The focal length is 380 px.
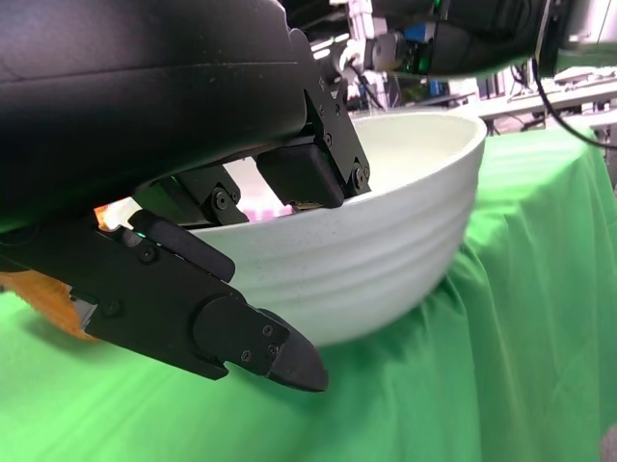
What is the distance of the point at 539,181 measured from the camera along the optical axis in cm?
38.4

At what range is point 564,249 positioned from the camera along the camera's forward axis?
36.6cm

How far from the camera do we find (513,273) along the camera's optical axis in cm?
28.5

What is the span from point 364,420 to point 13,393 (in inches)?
9.39

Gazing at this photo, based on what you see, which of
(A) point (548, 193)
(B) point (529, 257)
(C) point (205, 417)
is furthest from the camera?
(A) point (548, 193)

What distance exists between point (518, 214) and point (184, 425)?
29.9 centimetres

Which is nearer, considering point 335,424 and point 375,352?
point 335,424

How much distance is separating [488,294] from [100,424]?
23.4 centimetres

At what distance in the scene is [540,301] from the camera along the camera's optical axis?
314 mm

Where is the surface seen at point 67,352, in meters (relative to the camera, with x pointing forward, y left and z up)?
(0.281, 0.188, -0.092)

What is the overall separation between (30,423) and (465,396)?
0.783 ft

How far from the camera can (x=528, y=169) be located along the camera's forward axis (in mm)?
436

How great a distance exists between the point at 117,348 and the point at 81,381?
0.033 m

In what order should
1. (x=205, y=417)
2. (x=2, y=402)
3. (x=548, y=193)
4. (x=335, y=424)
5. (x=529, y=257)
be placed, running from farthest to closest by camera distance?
(x=548, y=193) → (x=529, y=257) → (x=2, y=402) → (x=205, y=417) → (x=335, y=424)

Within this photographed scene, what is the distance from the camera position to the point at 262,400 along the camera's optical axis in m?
0.177

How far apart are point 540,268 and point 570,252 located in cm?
8.3

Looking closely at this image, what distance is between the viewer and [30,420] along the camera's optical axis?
0.211 metres

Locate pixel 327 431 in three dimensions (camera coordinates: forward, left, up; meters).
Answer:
(0.152, -0.005, -0.081)

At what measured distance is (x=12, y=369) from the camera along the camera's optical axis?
280 mm

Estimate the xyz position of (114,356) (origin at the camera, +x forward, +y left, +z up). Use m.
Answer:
(0.257, 0.139, -0.086)

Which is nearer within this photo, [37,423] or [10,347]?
[37,423]

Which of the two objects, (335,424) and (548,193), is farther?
(548,193)

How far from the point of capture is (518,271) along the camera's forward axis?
0.957ft
